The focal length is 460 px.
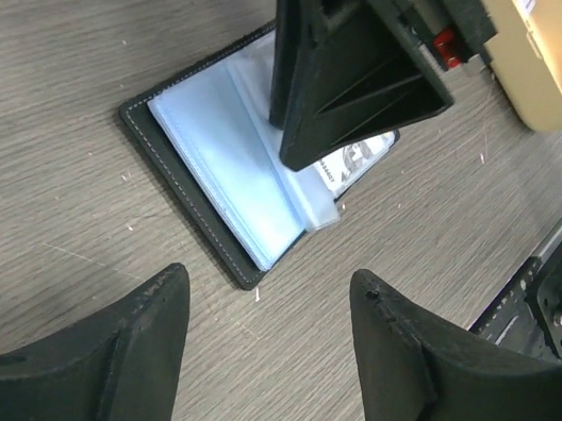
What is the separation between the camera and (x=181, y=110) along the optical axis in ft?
0.69

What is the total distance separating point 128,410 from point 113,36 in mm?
175

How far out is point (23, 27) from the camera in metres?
0.19

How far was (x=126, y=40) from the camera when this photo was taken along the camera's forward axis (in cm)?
21.0

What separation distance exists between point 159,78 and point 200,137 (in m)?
0.04

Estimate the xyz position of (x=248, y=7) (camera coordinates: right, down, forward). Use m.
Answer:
(-0.018, -0.111, 0.254)

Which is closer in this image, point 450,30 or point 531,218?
point 450,30

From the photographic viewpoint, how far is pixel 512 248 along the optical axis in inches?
14.73

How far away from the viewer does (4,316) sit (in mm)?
168

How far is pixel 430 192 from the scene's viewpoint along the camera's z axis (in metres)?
0.32

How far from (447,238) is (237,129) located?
18.2 centimetres

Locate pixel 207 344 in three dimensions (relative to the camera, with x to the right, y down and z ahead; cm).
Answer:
(-3.4, 6.3, 21.2)

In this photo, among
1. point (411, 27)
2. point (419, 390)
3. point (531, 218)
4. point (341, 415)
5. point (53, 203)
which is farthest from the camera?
point (531, 218)

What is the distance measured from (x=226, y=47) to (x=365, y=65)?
0.09 metres

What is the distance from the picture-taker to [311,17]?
15.0 centimetres

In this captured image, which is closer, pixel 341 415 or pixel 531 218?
pixel 341 415

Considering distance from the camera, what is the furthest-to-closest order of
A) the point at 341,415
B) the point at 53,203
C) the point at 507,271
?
the point at 507,271 > the point at 341,415 > the point at 53,203

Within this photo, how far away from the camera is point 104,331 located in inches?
3.51

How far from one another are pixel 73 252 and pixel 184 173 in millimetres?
58

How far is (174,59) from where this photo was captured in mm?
223

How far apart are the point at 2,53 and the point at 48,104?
0.03 meters

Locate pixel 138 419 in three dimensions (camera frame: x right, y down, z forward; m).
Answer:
(-0.029, 0.043, 0.093)

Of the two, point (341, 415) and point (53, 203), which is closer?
point (53, 203)
